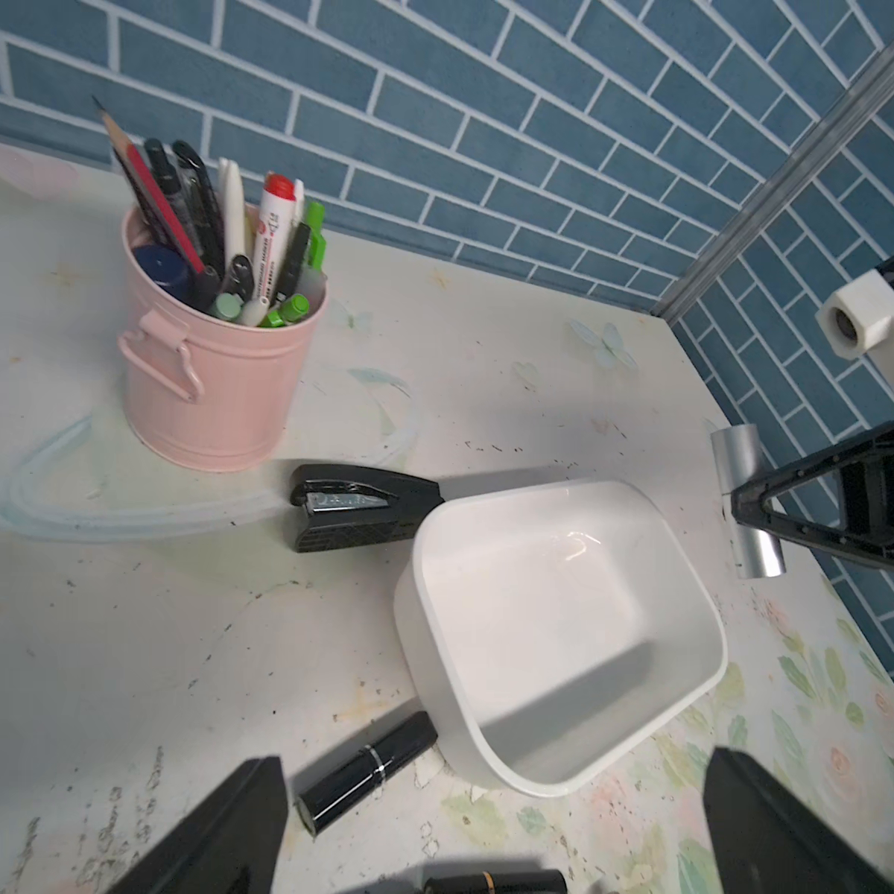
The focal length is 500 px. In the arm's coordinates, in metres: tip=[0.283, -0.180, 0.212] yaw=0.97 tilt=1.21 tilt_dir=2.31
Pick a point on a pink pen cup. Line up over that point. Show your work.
Pink pen cup: pixel (214, 374)
Where the gripper would land: (264, 851)
Error right in the picture ≈ -0.090 m
Error up in the picture ≈ 0.177 m
Picture right, in the arm's axes = (cos(yaw), sin(yaw)) = (cos(0.97), sin(0.97)) = (0.565, 0.825)
Picture up, in the arm's axes = (-sin(yaw), cos(yaw)) = (-0.825, 0.565)
Move = error right * picture right + error up * picture up = -0.090 * (0.565, 0.825) + 0.177 * (-0.825, 0.565) = (-0.197, 0.026) m
New position = tip + move = (0.283, -0.180) + (-0.197, 0.026) = (0.086, -0.154) m
Length of the move = sqrt((-0.197)^2 + 0.026^2) = 0.199 m
Lined up before moving (within 0.02 m)? 0.199 >= 0.02, so no
